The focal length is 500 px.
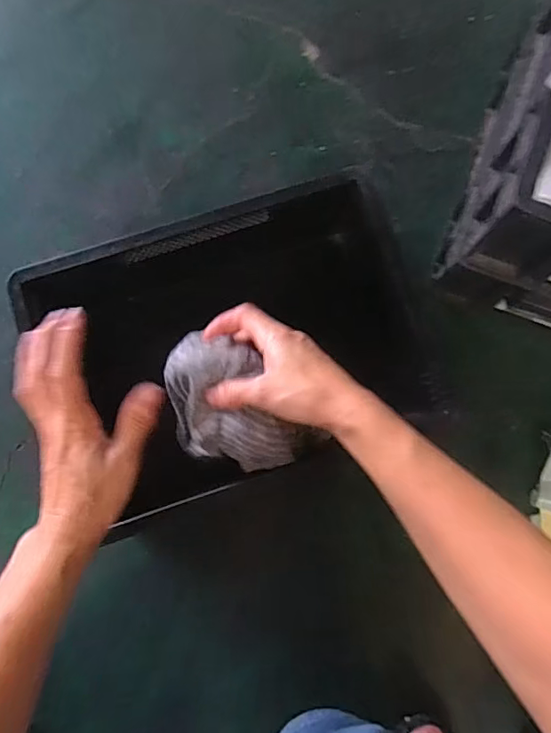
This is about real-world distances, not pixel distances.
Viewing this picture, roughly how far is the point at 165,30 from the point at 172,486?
527mm

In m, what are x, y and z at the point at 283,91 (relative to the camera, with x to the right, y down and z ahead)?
(0.010, -0.323, 0.591)

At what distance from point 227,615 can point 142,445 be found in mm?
266

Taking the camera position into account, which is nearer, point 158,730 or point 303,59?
point 158,730

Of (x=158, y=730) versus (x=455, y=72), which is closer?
(x=158, y=730)

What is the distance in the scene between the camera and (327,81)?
593 millimetres

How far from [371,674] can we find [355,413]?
0.334m

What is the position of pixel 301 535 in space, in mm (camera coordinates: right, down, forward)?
(28, 178, 528)

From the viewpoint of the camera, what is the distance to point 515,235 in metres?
0.420

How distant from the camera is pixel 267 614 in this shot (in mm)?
514

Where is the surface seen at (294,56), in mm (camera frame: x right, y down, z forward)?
(23, -368, 596)

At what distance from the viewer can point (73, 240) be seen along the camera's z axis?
55.9cm

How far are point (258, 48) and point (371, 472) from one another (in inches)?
20.88

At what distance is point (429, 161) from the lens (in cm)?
57.2

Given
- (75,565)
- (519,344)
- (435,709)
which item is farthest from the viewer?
(519,344)

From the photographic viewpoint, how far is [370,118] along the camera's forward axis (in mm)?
585

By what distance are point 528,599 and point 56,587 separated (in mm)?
268

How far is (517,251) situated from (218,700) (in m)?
0.507

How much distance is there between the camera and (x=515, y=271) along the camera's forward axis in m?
0.437

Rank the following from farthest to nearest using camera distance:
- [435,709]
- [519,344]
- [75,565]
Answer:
[519,344]
[435,709]
[75,565]

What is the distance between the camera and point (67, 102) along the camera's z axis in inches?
22.78

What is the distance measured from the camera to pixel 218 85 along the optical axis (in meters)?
0.586
